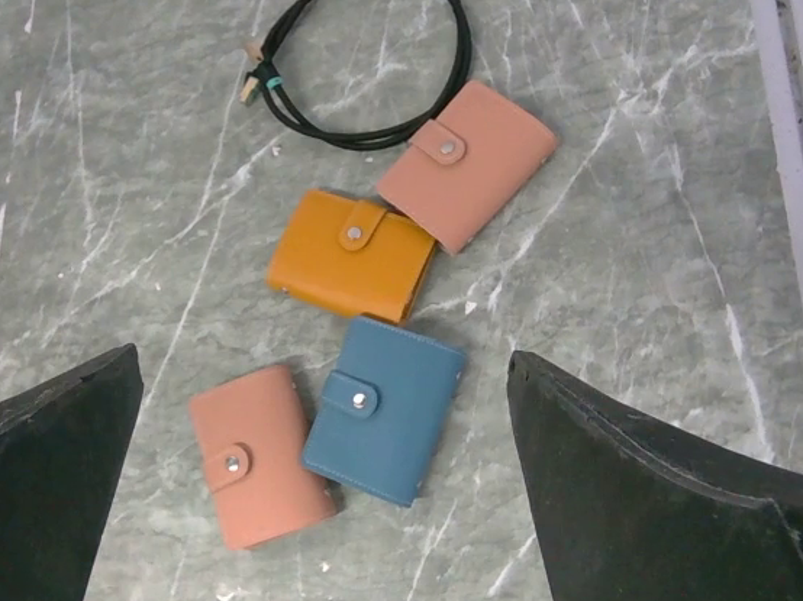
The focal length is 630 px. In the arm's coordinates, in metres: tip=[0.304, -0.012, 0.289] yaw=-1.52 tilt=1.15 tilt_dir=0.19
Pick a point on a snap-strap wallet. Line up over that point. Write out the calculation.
Snap-strap wallet: pixel (390, 384)
Spot straight below the gripper: (461, 416)
Offset right in the picture ≈ -0.041 m
Offset up in the picture ≈ 0.020 m
Picture right, in the arm's axes = (cos(yaw), sin(yaw)) = (cos(-1.52), sin(-1.52)) = (0.051, -0.999)
Picture up, in the arm's axes = (-sin(yaw), cos(yaw)) = (0.999, 0.051)
Move = offset right · picture right + offset up · picture up = -0.041 · (0.051, -0.999) + 0.020 · (0.999, 0.051) = (0.018, 0.042) m
New position = tip + move = (0.304, -0.012) + (0.018, 0.042) = (0.322, 0.030) m
Length of the move = √(0.018² + 0.042²) = 0.046 m
Lined up to begin with (within 0.02 m)? 0.046 ≥ 0.02, so no
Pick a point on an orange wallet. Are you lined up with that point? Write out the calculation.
Orange wallet: pixel (250, 422)
Spot straight below the gripper: (461, 416)
Offset right in the picture ≈ -0.135 m
Offset up in the picture ≈ -0.003 m
Picture right, in the arm's axes = (cos(yaw), sin(yaw)) = (cos(-1.52), sin(-1.52)) = (0.051, -0.999)
Picture up, in the arm's axes = (-sin(yaw), cos(yaw)) = (0.999, 0.051)
Move = offset right · picture right + offset up · picture up = -0.135 · (0.051, -0.999) + (-0.003) · (0.999, 0.051) = (-0.010, 0.135) m
New position = tip + move = (0.304, -0.012) + (-0.010, 0.135) = (0.294, 0.123) m
Length of the move = √((-0.010)² + 0.135²) = 0.135 m
Lined up (within 0.02 m)? 0.135 ≥ 0.02, so no
